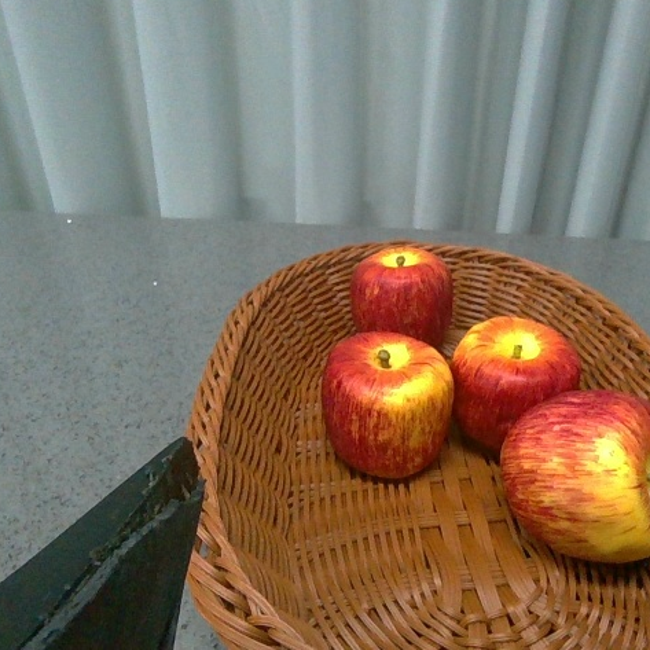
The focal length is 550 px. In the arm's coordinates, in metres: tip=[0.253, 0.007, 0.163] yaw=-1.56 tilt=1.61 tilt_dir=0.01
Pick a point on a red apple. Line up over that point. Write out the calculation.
Red apple: at (386, 382)
Spot straight below the gripper: below the picture
Gap right in the picture ≈ 0.005 m
Gap up in the picture ≈ 0.141 m
Picture right, in the arm's axes = (cos(yaw), sin(yaw)) = (cos(-1.56), sin(-1.56)) = (0.011, -1.000)
Picture up, in the arm's axes = (-sin(yaw), cos(yaw)) = (1.000, 0.011)
Move = gap right × picture right + gap up × picture up = 0.005 × (0.011, -1.000) + 0.141 × (1.000, 0.011) = (0.141, -0.003) m
New position = tip + move = (0.253, 0.007) + (0.141, -0.003) = (0.394, 0.004) m
Distance to move = √(0.141² + (-0.003)²) = 0.141 m
Already lined up (within 0.02 m)? 0.141 ≥ 0.02, so no
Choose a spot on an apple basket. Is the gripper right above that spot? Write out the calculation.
Apple basket: at (319, 554)
Spot straight below the gripper: below the picture
Gap right in the picture ≈ -0.025 m
Gap up in the picture ≈ 0.091 m
Picture right, in the arm's axes = (cos(yaw), sin(yaw)) = (cos(-1.56), sin(-1.56)) = (0.011, -1.000)
Picture up, in the arm's axes = (-sin(yaw), cos(yaw)) = (1.000, 0.011)
Move = gap right × picture right + gap up × picture up = -0.025 × (0.011, -1.000) + 0.091 × (1.000, 0.011) = (0.091, 0.026) m
New position = tip + move = (0.253, 0.007) + (0.091, 0.026) = (0.344, 0.033) m
Distance to move = √(0.091² + 0.026²) = 0.095 m
Lined up (within 0.02 m)? 0.095 ≥ 0.02, so no
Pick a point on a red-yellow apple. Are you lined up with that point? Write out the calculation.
Red-yellow apple: at (579, 454)
Spot straight below the gripper: below the picture
Gap right in the picture ≈ 0.078 m
Gap up in the picture ≈ 0.088 m
Picture right, in the arm's axes = (cos(yaw), sin(yaw)) = (cos(-1.56), sin(-1.56)) = (0.011, -1.000)
Picture up, in the arm's axes = (-sin(yaw), cos(yaw)) = (1.000, 0.011)
Move = gap right × picture right + gap up × picture up = 0.078 × (0.011, -1.000) + 0.088 × (1.000, 0.011) = (0.089, -0.077) m
New position = tip + move = (0.253, 0.007) + (0.089, -0.077) = (0.342, -0.070) m
Distance to move = √(0.089² + (-0.077)²) = 0.118 m
Lined up (within 0.02 m)? 0.118 ≥ 0.02, so no
